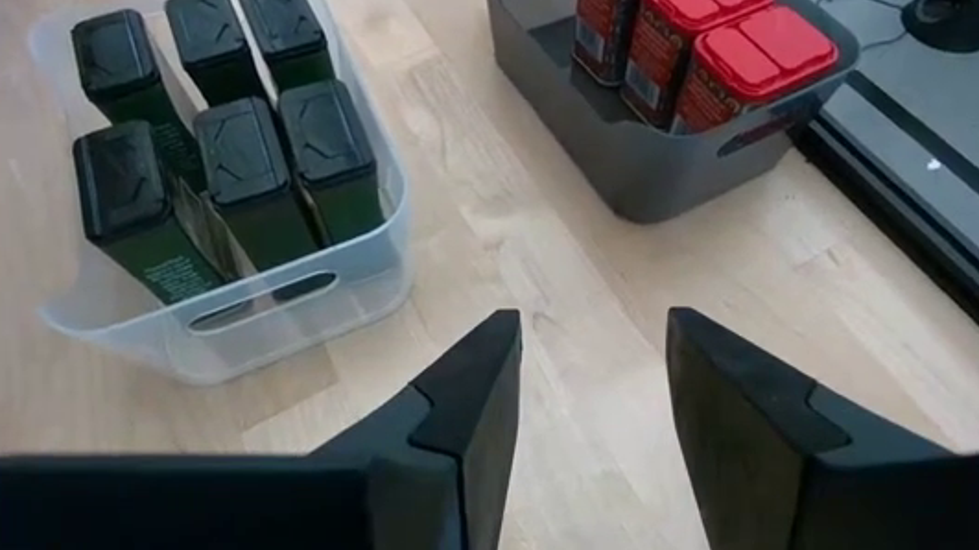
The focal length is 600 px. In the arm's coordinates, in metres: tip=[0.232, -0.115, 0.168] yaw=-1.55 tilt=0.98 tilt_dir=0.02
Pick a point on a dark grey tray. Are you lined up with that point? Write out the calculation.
Dark grey tray: pixel (662, 170)
Spot straight below the gripper: (559, 514)
Error right in the picture ≈ 0.051 m
Error up in the picture ≈ 0.143 m
Picture right, in the arm's axes = (cos(yaw), sin(yaw)) = (cos(-1.55), sin(-1.55)) = (0.021, -1.000)
Picture up, in the arm's axes = (-sin(yaw), cos(yaw)) = (1.000, 0.021)
Move = error right * picture right + error up * picture up = 0.051 * (0.021, -1.000) + 0.143 * (1.000, 0.021) = (0.144, -0.048) m
Target = tip + move = (0.232, -0.115) + (0.144, -0.048) = (0.376, -0.163) m
Length of the move = sqrt(0.144^2 + (-0.048)^2) = 0.152 m
Lined up (within 0.02 m)? 0.152 >= 0.02, so no
